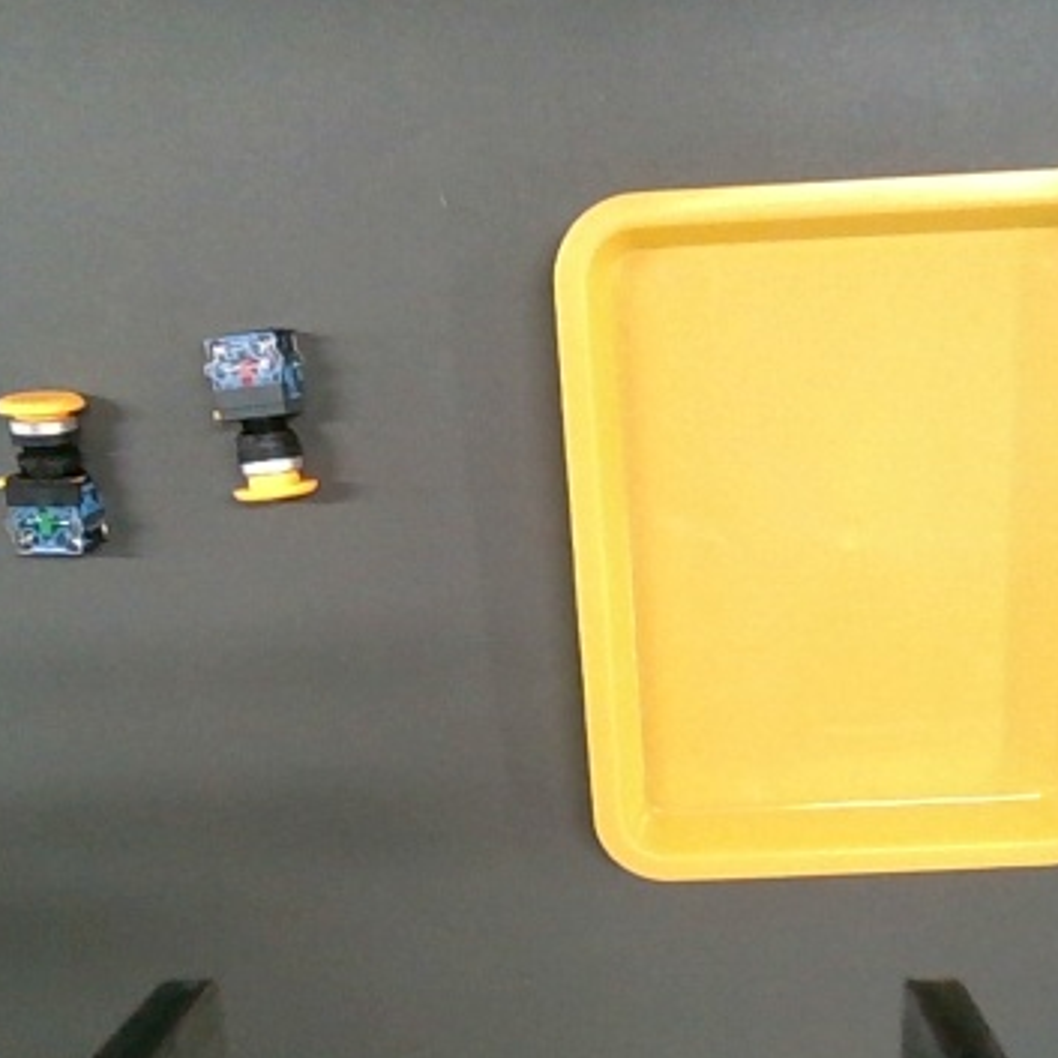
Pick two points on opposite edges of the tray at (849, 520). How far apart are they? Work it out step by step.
Actual size ≈ 33.5 cm
Edge pixels: (854, 181), (885, 873)
Apparent size = √((885 - 854)² + (873 - 181)²) = 693 px
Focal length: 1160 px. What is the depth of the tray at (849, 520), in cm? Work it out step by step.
Distance = focal length × actual size / apparent size = 1160 × 33.5 / 693 = 56.1 cm
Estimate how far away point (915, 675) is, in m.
0.588
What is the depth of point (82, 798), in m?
0.624
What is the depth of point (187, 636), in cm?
59.6
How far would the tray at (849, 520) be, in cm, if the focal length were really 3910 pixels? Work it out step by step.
Distance = focal length × actual size / apparent size = 3910 × 33.5 / 693 = 189.0 cm
